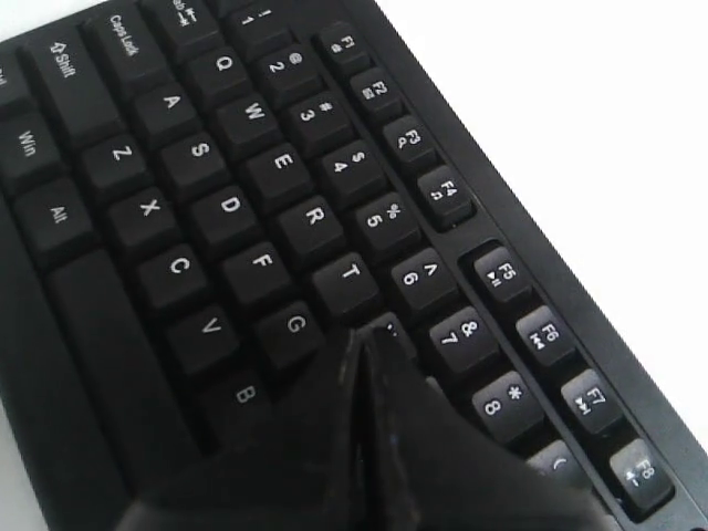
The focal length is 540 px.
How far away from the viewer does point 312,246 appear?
148 millimetres

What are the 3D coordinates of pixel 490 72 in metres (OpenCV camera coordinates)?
(0.050, -0.062, 0.200)

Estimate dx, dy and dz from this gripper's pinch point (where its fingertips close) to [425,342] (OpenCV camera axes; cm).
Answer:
(1.7, -0.8, 2.2)

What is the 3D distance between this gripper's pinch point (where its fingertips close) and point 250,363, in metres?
0.033

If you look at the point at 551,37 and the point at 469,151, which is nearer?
the point at 469,151

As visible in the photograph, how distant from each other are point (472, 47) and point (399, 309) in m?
0.112

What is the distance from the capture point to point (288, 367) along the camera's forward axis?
137 millimetres

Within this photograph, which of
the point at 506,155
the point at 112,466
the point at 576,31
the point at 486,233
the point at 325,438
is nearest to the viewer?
the point at 325,438

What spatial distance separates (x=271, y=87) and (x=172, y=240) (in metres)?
0.055

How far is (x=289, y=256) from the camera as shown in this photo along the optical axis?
0.487ft

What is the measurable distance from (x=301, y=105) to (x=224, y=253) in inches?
1.98

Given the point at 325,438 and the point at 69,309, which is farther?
the point at 69,309

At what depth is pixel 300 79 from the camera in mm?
166

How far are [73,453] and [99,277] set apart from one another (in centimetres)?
4.3

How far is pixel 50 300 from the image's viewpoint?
0.473 feet

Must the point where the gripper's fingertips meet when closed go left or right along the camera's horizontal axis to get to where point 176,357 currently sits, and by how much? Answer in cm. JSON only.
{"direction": "left", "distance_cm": 4.6}

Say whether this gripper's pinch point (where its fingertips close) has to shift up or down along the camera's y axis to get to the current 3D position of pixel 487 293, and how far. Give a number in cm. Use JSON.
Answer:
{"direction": "up", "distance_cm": 2.0}

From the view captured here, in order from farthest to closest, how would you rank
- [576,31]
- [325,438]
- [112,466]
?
[576,31], [112,466], [325,438]

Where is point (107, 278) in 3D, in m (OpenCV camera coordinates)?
(-0.064, 0.009, 0.142)

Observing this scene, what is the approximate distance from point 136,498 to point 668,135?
202 millimetres

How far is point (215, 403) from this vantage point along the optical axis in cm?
13.3

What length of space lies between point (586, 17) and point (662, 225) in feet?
0.287

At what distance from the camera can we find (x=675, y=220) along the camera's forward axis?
18.5cm

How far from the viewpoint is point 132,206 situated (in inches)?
5.86

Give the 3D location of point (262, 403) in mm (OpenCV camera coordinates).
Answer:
(-22, 39, 134)

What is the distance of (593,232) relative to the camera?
181mm

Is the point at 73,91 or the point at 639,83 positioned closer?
the point at 73,91
